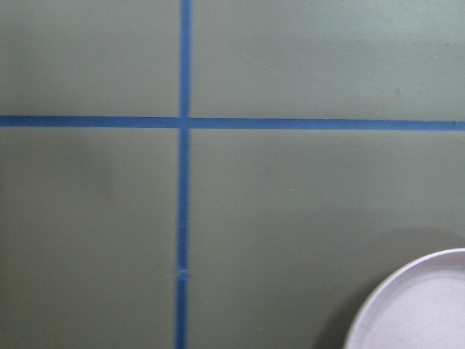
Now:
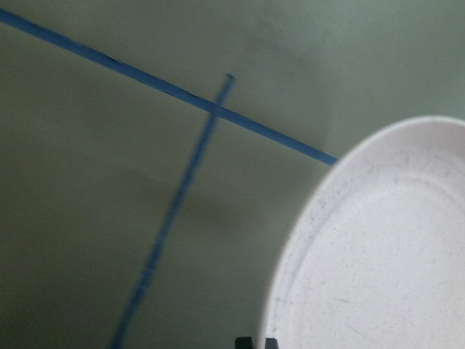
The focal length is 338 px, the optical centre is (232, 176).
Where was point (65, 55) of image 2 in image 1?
[427, 132]
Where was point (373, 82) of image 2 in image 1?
out of view
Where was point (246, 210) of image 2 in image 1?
out of view
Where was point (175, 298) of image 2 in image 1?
out of view
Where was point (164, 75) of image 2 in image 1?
out of view
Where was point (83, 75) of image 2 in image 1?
[443, 142]
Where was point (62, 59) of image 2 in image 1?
[425, 136]
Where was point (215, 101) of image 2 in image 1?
out of view
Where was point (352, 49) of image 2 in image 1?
out of view
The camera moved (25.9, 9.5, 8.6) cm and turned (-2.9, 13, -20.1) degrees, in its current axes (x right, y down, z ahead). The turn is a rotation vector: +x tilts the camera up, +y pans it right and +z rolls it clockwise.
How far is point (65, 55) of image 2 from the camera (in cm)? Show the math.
Same point in image 1: (427, 132)
Lens distortion: small
With the camera's turn undone = (427, 132) rotated by (2.9, -13, 20.1) degrees = (342, 171)
Parallax in x = 342 − 65 = 277 px
Pixels from centre = 342 − 232 = 110 px
Depth = (focal length × move right − pixels from centre × move ahead) / parallax = (338 × 25.9 − 110 × 8.6) / 277 = (8754.2 − 946) / 277 = 7808.2 / 277 = 28.2 cm
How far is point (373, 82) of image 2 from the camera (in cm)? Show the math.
Same point in image 1: out of view, so can't triangulate
Depth by eye ≈ 37.9 cm
